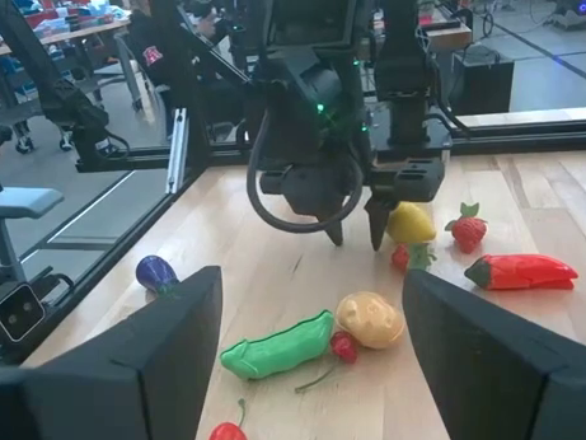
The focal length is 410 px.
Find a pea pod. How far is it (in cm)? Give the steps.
Position in the image: (270, 355)
Endpoints: (227, 369), (331, 331)
Span in the image = sqrt((331 - 227)^2 + (369 - 331)^2) = 111 px
Actual span: about 8.6 cm
Depth = focal length * actual span / span in the image = 410 * 8.6 / 111 = 31.8 cm
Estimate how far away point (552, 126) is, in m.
0.62
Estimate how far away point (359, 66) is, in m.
0.34
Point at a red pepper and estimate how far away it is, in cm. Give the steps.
Position in the image: (498, 271)
Endpoints: (521, 254), (521, 288)
Span in the image = 288 - 254 = 34 px
Actual span: about 2.9 cm
Depth = focal length * actual span / span in the image = 410 * 2.9 / 34 = 35.0 cm
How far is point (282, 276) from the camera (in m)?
0.44
